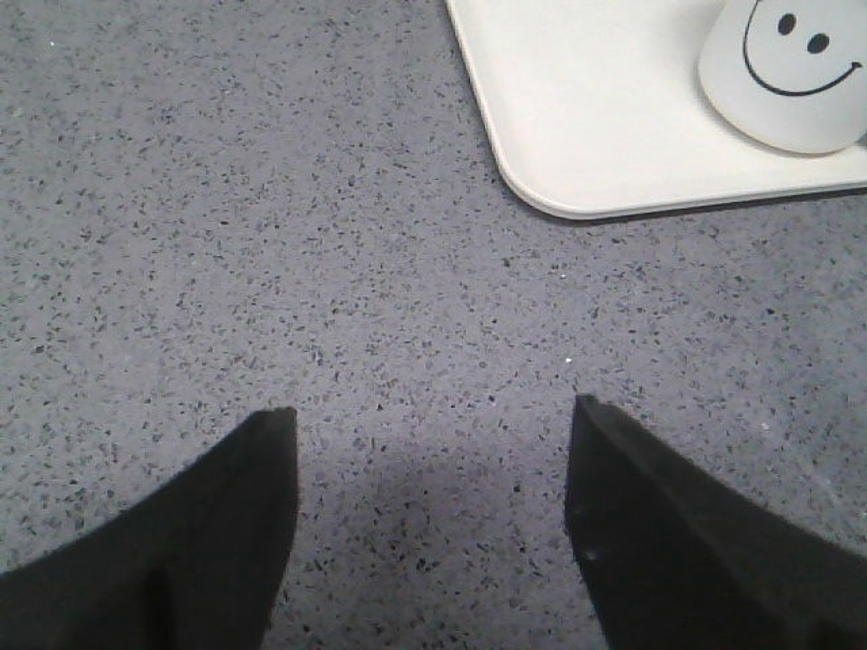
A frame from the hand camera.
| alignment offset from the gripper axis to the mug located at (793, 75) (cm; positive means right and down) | 15.3, -6.0 |
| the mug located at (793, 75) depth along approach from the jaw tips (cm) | 19.7 |
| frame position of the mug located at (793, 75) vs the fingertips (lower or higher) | higher |
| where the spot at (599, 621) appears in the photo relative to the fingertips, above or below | below |
